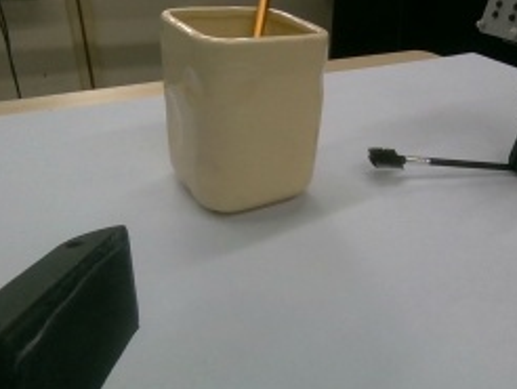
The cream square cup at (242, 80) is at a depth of 24.0 cm.
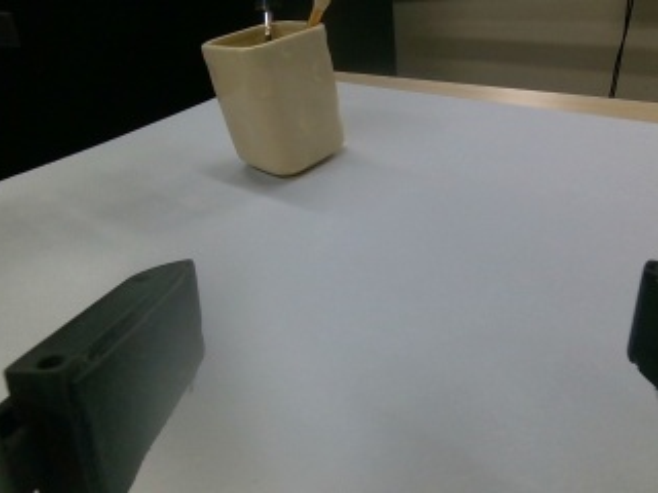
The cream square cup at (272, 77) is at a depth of 33.6 cm.
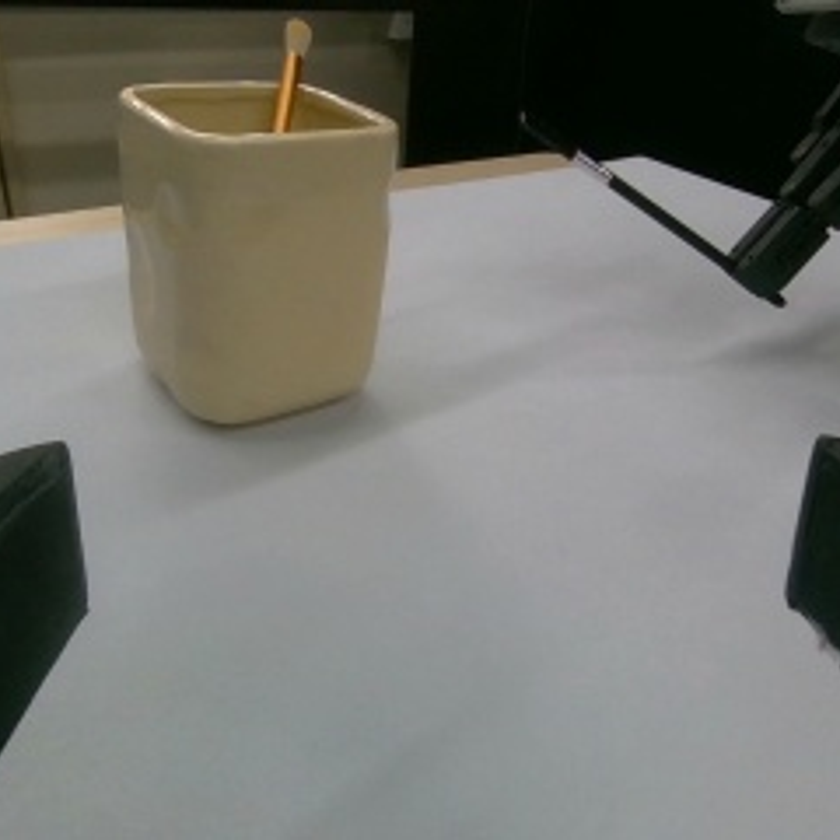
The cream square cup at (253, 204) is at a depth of 24.0 cm.
